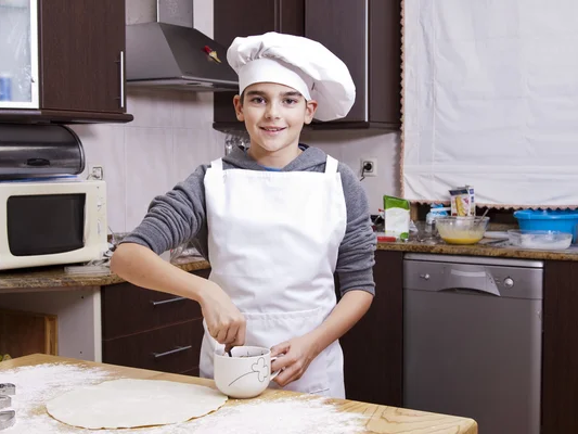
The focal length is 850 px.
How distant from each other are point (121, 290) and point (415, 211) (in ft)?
5.52

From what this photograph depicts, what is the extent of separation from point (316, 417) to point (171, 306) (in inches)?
68.3

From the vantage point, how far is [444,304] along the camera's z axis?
331 centimetres

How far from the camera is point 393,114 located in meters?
3.90

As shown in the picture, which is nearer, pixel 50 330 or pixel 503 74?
pixel 50 330

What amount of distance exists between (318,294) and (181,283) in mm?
422

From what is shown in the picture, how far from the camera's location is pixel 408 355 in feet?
11.3

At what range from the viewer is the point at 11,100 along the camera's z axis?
2835 mm

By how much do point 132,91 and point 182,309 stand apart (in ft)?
3.49

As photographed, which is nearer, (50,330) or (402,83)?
(50,330)

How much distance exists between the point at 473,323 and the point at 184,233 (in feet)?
6.04

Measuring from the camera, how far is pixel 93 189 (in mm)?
2930

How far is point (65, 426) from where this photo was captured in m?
1.22

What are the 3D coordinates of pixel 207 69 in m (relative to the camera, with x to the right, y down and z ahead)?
(-0.33, -0.59, 3.40)

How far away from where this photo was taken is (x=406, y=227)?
3.58 meters

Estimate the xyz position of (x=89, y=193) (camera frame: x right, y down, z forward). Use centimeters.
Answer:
(-69, -8, 292)

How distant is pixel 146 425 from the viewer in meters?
1.22

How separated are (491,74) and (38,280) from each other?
2.10 m

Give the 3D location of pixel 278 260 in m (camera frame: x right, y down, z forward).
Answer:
(-0.02, 0.09, 1.77)

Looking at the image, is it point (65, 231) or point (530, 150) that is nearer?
point (65, 231)

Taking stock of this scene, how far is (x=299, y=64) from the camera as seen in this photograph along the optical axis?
1.75 metres
